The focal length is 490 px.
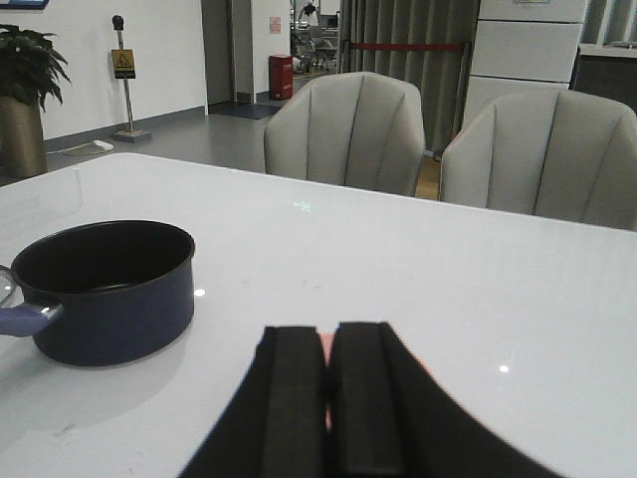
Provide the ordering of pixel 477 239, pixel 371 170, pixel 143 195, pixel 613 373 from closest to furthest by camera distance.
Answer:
pixel 613 373 < pixel 477 239 < pixel 143 195 < pixel 371 170

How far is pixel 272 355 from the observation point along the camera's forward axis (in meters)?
0.108

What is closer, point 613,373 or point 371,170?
point 613,373

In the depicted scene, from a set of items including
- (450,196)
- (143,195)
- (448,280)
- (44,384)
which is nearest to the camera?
(44,384)

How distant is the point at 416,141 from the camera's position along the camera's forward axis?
4.259ft

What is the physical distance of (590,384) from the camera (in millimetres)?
471

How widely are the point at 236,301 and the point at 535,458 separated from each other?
346mm

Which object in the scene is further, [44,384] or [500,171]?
[500,171]

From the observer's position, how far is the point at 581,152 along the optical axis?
3.950 ft

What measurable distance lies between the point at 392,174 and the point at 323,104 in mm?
310

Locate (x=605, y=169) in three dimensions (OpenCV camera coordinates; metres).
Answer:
(0.681, -0.136, 1.162)

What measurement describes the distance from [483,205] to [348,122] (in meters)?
0.463

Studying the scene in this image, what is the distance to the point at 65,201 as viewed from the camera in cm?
86.9

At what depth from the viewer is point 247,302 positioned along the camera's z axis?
0.585m

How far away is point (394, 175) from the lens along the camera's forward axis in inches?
53.34

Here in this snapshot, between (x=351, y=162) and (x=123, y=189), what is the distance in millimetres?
736

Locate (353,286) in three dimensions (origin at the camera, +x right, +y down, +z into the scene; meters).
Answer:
(0.049, 0.075, 0.628)

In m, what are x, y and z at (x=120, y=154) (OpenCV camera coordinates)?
(-0.453, -0.169, 1.144)

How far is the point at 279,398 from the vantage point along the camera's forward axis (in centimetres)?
9.3

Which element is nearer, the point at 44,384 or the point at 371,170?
the point at 44,384

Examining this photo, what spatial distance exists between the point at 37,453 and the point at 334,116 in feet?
4.048

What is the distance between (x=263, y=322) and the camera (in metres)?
0.547

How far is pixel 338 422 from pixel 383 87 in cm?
142.4
